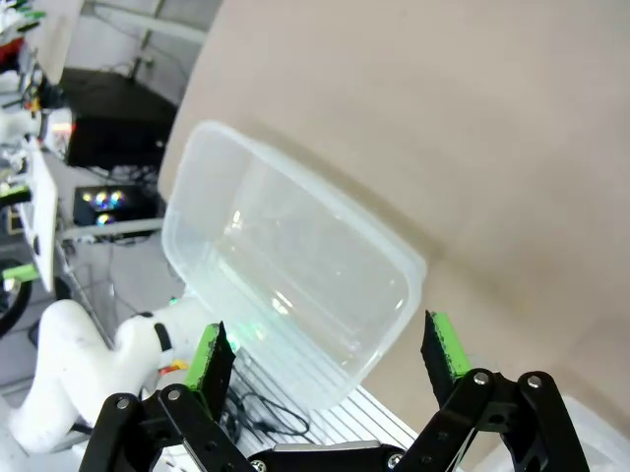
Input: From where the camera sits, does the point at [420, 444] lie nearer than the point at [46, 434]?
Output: Yes
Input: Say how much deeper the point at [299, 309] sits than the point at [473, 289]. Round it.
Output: The point at [299, 309] is farther by 13 cm.
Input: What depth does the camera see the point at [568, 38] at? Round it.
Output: Its depth is about 25 cm.
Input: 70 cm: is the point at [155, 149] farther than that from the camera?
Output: Yes
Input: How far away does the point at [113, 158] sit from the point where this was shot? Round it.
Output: 144 cm, roughly.
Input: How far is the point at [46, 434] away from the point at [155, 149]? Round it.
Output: I'd say 144 cm.
